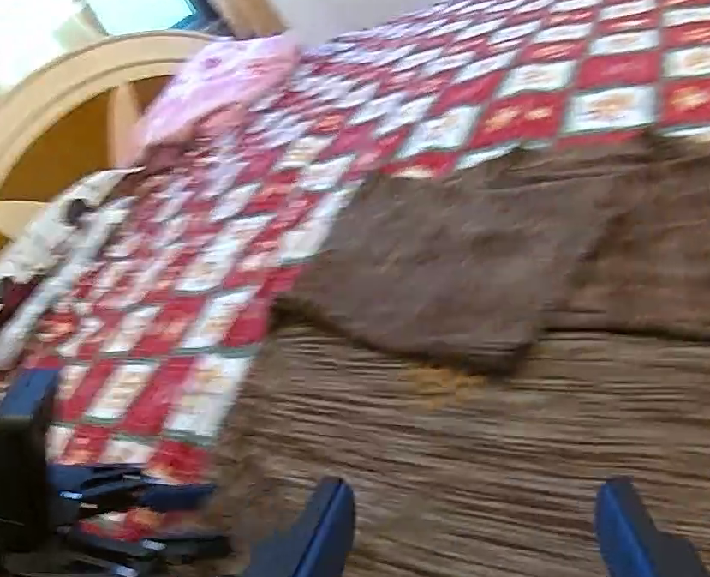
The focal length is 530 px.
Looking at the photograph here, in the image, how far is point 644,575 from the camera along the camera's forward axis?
66 mm

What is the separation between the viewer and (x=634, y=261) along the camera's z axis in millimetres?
245

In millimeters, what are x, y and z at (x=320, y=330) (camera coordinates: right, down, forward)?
(-23, 28, 351)

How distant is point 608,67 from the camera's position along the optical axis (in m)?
0.470

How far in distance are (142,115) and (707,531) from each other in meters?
1.775

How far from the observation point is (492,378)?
0.242 meters

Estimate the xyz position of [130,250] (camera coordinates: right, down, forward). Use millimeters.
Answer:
(-417, -77, 908)

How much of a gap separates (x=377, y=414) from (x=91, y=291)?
0.778 metres

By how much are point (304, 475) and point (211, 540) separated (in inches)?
2.46

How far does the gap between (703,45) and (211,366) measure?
57.3 centimetres

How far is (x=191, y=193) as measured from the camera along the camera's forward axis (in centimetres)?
95.6

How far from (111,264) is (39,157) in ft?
2.304

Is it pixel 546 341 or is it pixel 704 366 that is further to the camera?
pixel 546 341

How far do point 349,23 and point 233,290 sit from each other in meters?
2.096

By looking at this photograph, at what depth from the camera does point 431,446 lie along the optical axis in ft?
0.765

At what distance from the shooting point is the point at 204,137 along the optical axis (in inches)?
51.29

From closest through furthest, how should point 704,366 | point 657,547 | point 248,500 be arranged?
point 657,547 → point 704,366 → point 248,500

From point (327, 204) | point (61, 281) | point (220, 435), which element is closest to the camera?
point (220, 435)

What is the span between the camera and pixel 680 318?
0.204 m

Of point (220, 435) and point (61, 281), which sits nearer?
point (220, 435)

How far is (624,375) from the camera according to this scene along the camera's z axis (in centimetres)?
20.1

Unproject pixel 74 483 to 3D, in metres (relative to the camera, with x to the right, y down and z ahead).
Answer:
(-0.171, 0.105, 0.264)

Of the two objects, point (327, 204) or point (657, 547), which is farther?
point (327, 204)
